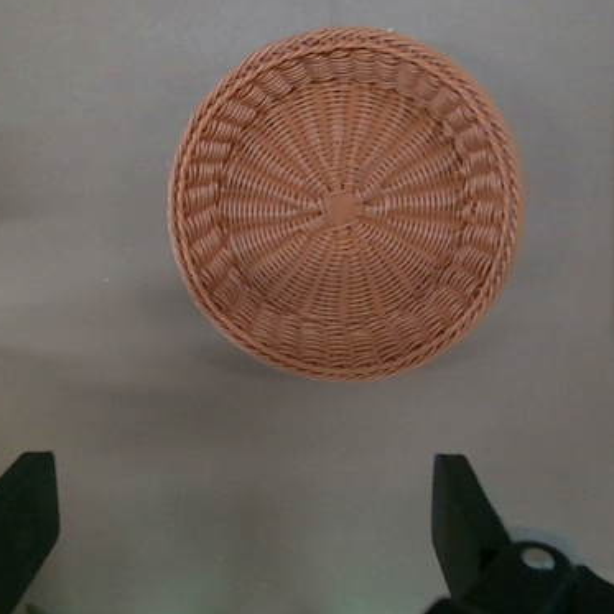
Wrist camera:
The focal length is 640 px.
In the image from the wrist camera, what shift lines the gripper up on the basket located at (346, 203)? Reply in plain English.
Adjust 2.3 in right and 1.3 in up.
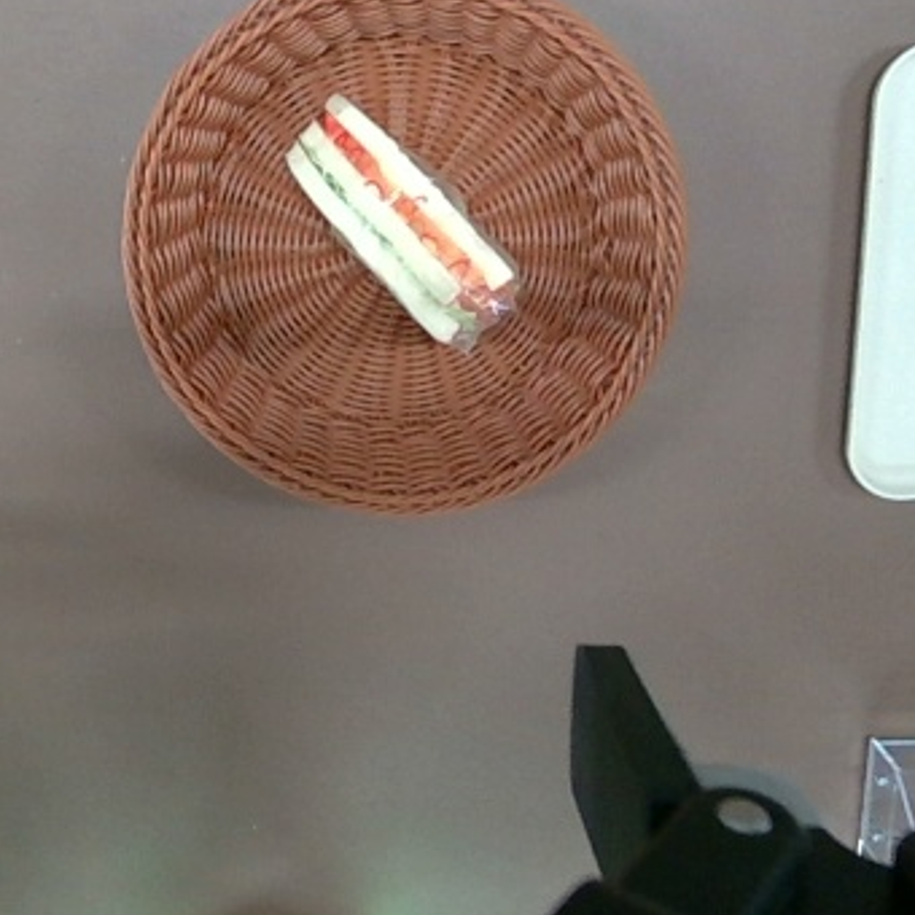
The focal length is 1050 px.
In the image from the wrist camera, what shift lines the gripper up on the soft triangular white-bread sandwich? Reply in plain English.
Adjust 1.4 in right and 1.8 in up.
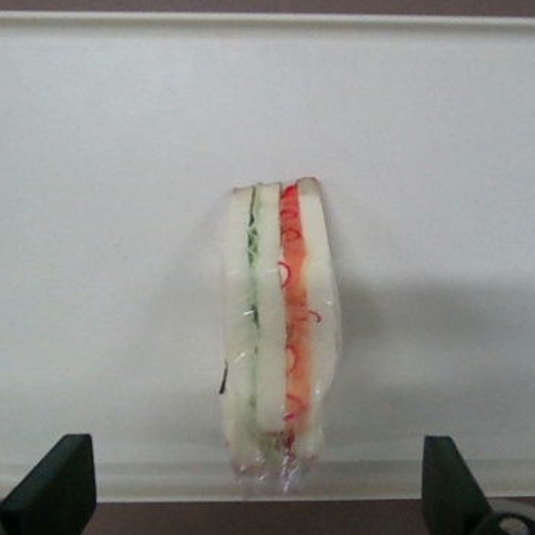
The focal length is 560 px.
In the image from the wrist camera, what shift lines the gripper up on the tray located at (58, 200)? Reply in plain English.
Adjust 4.7 in left and 2.5 in up.
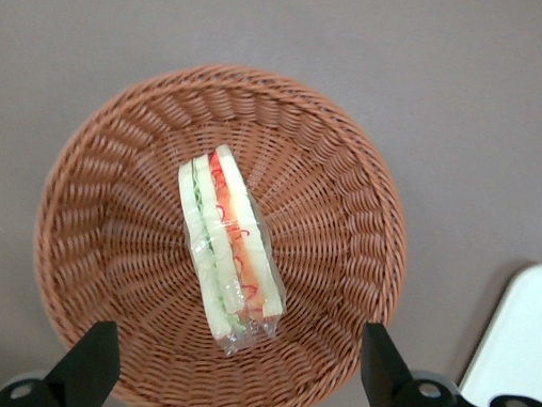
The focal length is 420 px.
In the image from the wrist camera, what shift lines the gripper up on the basket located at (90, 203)? Reply in plain English.
Adjust 5.6 in left and 0.6 in up.
